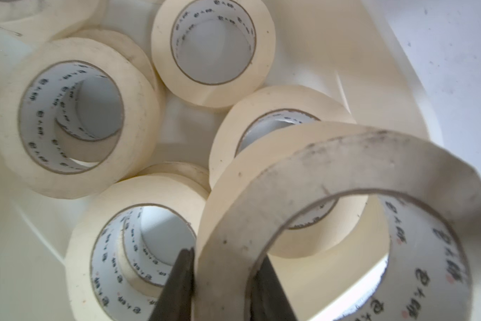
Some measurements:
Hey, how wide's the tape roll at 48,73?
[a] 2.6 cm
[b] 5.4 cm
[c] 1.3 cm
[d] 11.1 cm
[d] 11.1 cm
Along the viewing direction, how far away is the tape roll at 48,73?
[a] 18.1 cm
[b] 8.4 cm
[a] 18.1 cm
